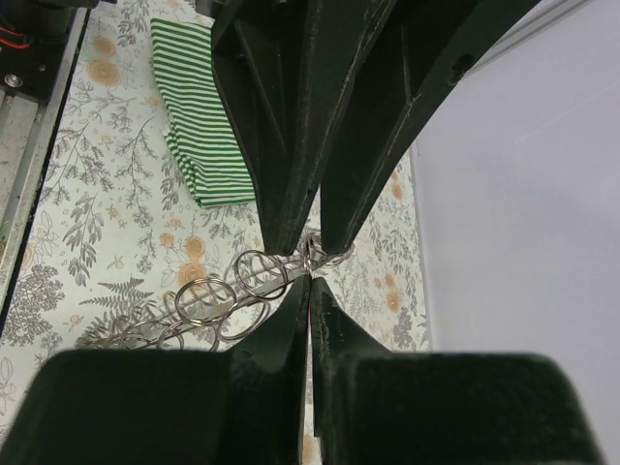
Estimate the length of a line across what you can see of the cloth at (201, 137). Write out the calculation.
True size ~ 27.3 cm
Edge pixels: (170, 21), (220, 205)
Apparent size = sqrt((220 - 170)**2 + (205 - 21)**2) = 191 px
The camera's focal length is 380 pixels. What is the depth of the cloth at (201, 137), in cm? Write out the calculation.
Depth = focal length * true size / apparent size = 380 * 27.3 / 191 = 54.3 cm
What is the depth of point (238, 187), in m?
0.562
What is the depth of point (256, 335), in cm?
8.8
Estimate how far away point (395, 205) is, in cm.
84.5
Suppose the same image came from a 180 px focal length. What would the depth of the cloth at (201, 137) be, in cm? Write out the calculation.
Depth = focal length * true size / apparent size = 180 * 27.3 / 191 = 25.7 cm
